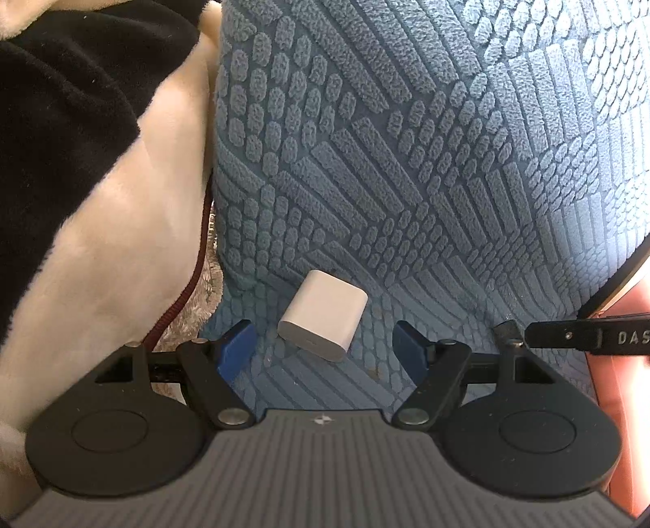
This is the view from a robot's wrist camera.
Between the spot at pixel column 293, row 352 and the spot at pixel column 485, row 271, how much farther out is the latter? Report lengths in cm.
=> 3.6 cm
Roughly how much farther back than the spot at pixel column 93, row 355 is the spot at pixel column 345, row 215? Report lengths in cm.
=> 10.8 cm
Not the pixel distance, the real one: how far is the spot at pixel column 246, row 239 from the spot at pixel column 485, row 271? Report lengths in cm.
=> 17.7 cm
